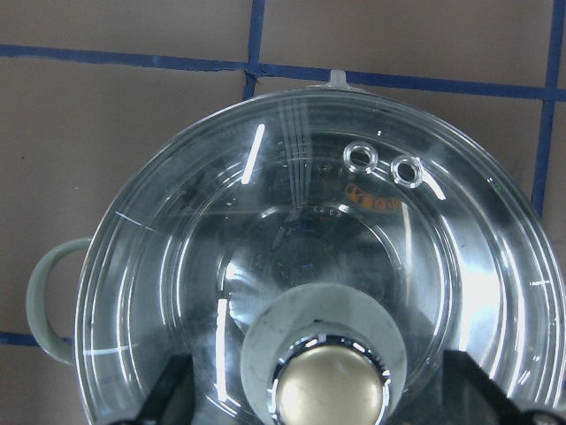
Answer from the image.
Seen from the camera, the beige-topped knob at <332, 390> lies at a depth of 14cm.
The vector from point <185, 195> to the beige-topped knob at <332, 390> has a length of 13cm.
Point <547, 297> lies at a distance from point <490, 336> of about 4cm.
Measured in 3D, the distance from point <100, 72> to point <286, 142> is 20cm.
